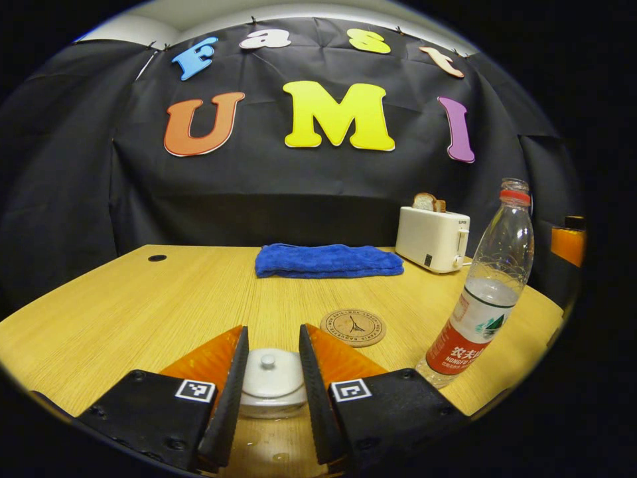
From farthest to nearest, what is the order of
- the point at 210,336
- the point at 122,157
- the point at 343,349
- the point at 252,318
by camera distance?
1. the point at 122,157
2. the point at 252,318
3. the point at 210,336
4. the point at 343,349

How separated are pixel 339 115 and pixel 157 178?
2.099 ft

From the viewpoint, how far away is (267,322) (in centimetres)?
26.2

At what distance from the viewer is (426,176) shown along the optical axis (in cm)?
61.4

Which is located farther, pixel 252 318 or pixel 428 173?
pixel 428 173

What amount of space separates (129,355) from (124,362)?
0.015 meters

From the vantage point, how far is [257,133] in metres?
0.559

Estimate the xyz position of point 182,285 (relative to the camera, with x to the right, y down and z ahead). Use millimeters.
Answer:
(-250, 101, 327)

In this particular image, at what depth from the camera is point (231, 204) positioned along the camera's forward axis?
590mm

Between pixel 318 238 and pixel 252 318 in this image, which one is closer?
pixel 252 318

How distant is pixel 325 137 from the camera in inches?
22.69

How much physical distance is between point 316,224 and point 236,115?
0.486m

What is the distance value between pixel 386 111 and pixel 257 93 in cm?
42.9

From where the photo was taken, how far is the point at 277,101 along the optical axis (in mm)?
541

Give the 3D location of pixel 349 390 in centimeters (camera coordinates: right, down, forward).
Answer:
(1.6, 6.6, 6.3)

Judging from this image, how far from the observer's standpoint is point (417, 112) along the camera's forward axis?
554mm

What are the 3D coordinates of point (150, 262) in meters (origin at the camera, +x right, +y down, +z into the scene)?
(-0.422, 0.068, 0.412)

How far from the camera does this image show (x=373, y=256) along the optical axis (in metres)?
0.511

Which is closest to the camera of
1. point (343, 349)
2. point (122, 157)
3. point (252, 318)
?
point (343, 349)

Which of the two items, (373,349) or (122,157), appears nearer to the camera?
(373,349)

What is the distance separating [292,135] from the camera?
0.568m

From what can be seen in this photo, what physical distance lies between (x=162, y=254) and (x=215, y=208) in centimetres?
23.1

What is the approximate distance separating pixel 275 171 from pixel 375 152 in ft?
1.034
